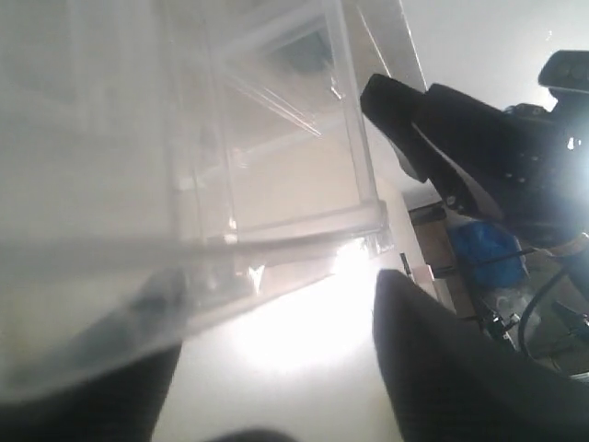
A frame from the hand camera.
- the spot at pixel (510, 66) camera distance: 997 mm
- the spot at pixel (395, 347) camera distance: 105 mm
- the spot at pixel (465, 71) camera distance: 962 mm
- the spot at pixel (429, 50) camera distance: 842 mm
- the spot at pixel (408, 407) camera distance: 97 mm
